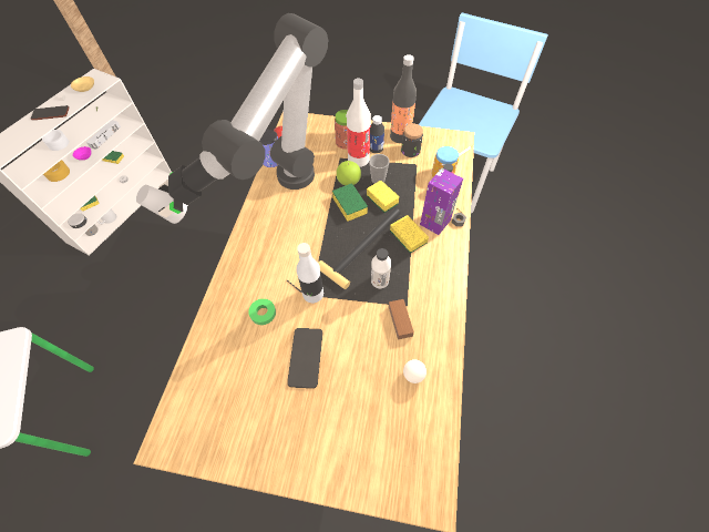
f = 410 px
how far away is the sponge at (382,196) from the camera in this shot
Somewhere near 129 centimeters.
Is the bottle at (380,268) nearer to the point the photo was taken from than the spot at pixel (309,132)?
yes
Please estimate how far the sponge at (382,196) lies from the spot at pixel (21,500).
Somewhere around 190 centimeters.
How far away from the viewer does the spot at pixel (318,351) sit?
Its depth is about 106 centimeters.
What is the depth value of the spot at pixel (21,500)?
Estimated at 165 centimeters.
How far would I have to move to get from the bottle at (380,268) to the spot at pixel (309,132) in a straight line?
Best guess: 71 centimeters.
The spot at pixel (281,162) nearer to the lens than the spot at pixel (331,341)?
no
How far away does the spot at pixel (374,140) sit from the point where this was shot?
The spot at pixel (374,140) sits about 140 centimeters away.
